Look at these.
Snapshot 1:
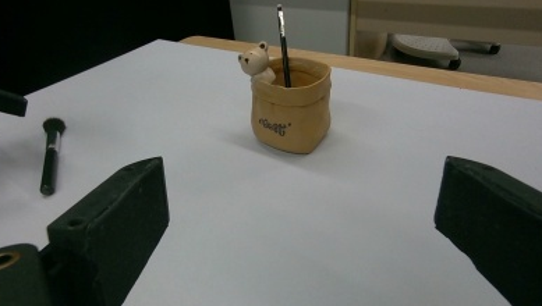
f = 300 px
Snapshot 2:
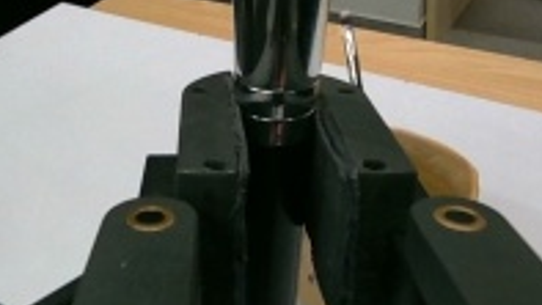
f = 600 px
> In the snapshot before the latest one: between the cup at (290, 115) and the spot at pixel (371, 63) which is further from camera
The spot at pixel (371, 63)
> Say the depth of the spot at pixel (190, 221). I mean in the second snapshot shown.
6.8 centimetres
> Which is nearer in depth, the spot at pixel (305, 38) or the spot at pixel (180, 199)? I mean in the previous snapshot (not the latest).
The spot at pixel (180, 199)
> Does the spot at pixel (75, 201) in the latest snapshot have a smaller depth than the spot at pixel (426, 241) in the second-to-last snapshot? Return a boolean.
False
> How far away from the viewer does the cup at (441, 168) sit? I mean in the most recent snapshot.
27.8 centimetres
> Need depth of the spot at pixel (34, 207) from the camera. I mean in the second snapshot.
38.4 centimetres
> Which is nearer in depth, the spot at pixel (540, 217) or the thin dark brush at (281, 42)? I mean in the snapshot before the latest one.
The spot at pixel (540, 217)
